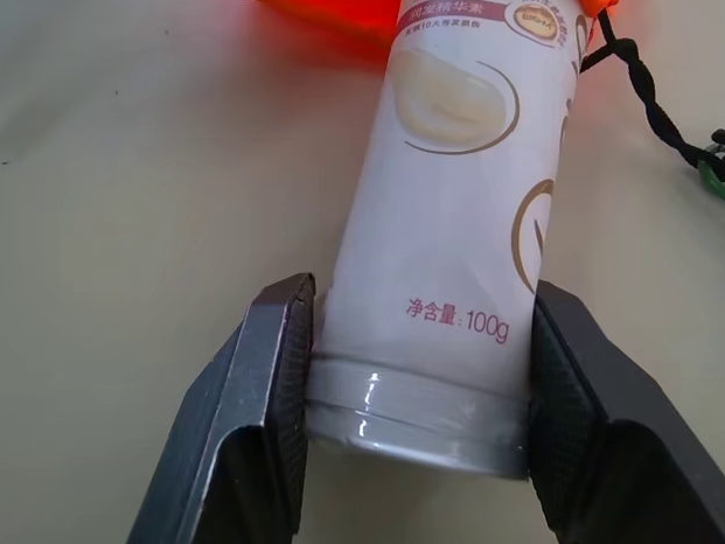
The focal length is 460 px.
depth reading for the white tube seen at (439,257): 7.6 cm
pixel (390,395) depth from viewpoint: 7.0 cm
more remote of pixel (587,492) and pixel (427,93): pixel (427,93)
